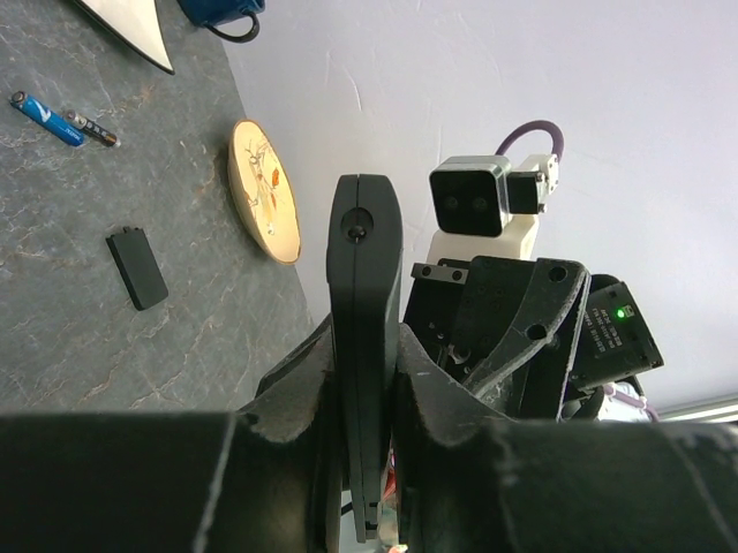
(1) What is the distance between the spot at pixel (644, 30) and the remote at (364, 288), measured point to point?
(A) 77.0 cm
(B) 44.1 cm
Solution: A
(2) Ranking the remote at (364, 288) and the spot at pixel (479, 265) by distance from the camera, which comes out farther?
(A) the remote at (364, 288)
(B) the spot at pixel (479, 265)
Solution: B
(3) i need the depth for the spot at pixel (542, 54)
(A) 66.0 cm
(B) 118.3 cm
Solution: A
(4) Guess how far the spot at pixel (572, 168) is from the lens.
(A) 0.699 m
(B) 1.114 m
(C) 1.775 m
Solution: A
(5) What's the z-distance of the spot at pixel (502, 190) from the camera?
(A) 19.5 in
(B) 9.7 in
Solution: B
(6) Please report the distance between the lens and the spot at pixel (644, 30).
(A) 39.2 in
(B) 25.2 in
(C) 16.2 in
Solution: B
